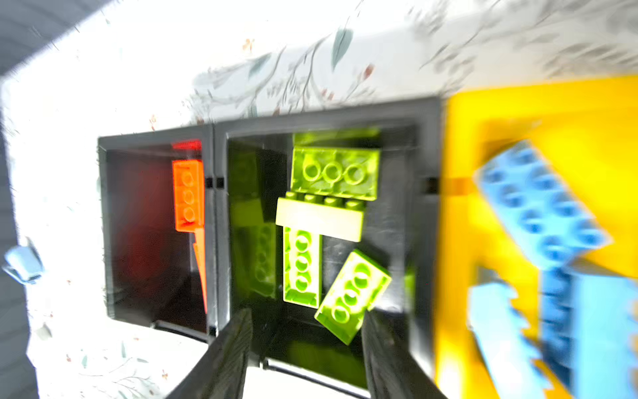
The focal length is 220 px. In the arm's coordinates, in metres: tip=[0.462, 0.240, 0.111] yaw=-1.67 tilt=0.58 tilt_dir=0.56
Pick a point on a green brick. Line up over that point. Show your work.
Green brick: at (362, 281)
Where the gripper would land: (350, 265)
Gap right in the picture ≈ 0.009 m
Gap up in the picture ≈ -0.011 m
Picture right, in the arm's axes = (cos(yaw), sin(yaw)) = (cos(-1.67), sin(-1.67)) = (-0.099, -0.995)
Picture up, in the arm's axes = (-sin(yaw), cos(yaw)) = (0.995, -0.099)
Move = gap right × picture right + gap up × picture up = 0.009 × (-0.099, -0.995) + (-0.011) × (0.995, -0.099) = (-0.012, -0.008) m
New position = tip + move = (0.462, 0.240) + (-0.012, -0.008) = (0.450, 0.232) m
Distance to move = √((-0.012)² + (-0.008)²) = 0.014 m
Lined up to begin with (within 0.02 m)? 0.014 < 0.02, so yes
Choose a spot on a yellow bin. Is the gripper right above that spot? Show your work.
Yellow bin: at (557, 108)
Where the gripper would land: (350, 265)
Gap right in the picture ≈ 0.086 m
Gap up in the picture ≈ 0.080 m
Picture right, in the arm's axes = (cos(yaw), sin(yaw)) = (cos(-1.67), sin(-1.67)) = (-0.099, -0.995)
Picture up, in the arm's axes = (-sin(yaw), cos(yaw)) = (0.995, -0.099)
Move = gap right × picture right + gap up × picture up = 0.086 × (-0.099, -0.995) + 0.080 × (0.995, -0.099) = (0.071, -0.093) m
New position = tip + move = (0.462, 0.240) + (0.071, -0.093) = (0.533, 0.147) m
Distance to move = √(0.071² + (-0.093)²) = 0.117 m
Lined up (within 0.02 m)? 0.117 ≥ 0.02, so no
